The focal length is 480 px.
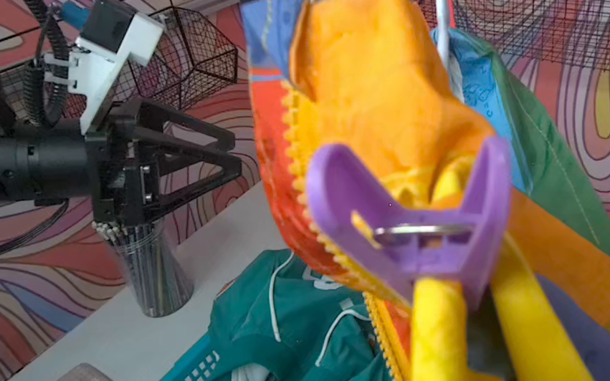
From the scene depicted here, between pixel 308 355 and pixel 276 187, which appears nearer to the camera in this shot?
pixel 276 187

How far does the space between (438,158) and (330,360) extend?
0.468m

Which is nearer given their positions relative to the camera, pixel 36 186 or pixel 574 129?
pixel 36 186

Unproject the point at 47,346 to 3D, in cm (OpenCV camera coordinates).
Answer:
(-41.5, 24.6, 98.8)

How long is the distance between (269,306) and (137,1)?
0.625 meters

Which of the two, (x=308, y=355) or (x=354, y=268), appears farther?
(x=308, y=355)

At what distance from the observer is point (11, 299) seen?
92.9 centimetres

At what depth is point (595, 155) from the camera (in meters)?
0.741

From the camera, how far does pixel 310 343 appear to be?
1.861ft

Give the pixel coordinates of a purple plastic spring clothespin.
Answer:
(409,223)

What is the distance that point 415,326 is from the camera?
76mm

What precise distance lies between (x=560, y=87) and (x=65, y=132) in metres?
0.686

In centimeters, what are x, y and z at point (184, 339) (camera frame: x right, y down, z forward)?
(-17.4, 21.7, 85.2)

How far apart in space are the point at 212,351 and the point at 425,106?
0.629m

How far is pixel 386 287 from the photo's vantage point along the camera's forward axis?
0.287ft

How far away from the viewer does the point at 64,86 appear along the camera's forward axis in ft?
1.358

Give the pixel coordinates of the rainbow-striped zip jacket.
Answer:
(552,364)

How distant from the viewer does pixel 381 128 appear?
0.346 feet

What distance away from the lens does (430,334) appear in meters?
0.072
